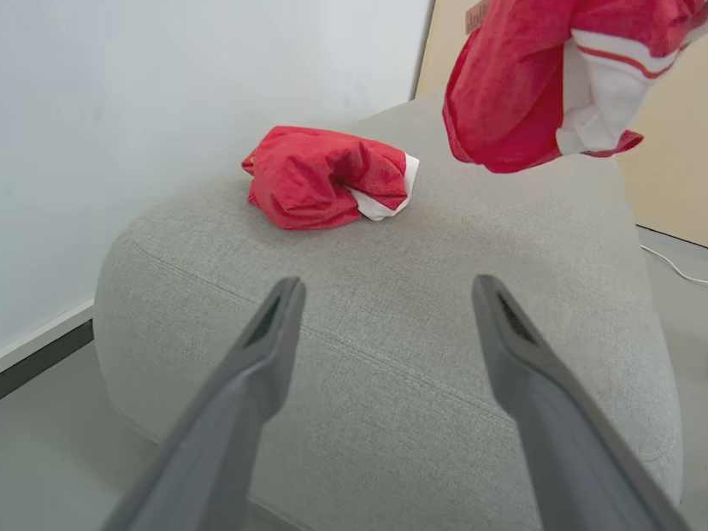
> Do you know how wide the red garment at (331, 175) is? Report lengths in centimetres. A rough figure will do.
9 centimetres
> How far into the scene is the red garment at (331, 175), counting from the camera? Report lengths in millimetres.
380 millimetres
